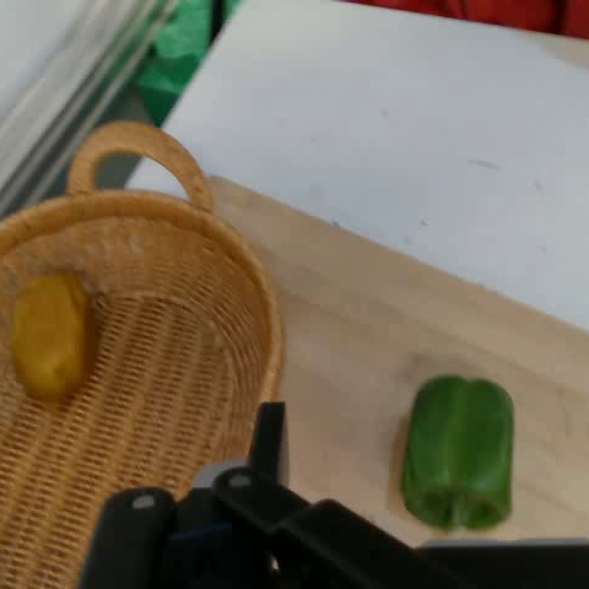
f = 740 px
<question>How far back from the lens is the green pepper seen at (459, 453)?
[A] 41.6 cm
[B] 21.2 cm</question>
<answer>A</answer>
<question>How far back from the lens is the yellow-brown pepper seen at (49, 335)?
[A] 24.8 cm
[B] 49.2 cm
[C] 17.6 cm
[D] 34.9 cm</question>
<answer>B</answer>
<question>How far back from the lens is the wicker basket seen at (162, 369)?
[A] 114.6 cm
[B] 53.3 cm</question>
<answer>B</answer>
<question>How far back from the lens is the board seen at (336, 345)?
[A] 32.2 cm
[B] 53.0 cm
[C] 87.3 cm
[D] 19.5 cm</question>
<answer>B</answer>
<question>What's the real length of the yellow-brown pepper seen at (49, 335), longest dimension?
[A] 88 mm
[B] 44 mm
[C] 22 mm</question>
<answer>A</answer>
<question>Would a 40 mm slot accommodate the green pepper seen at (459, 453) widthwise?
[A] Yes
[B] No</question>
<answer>B</answer>
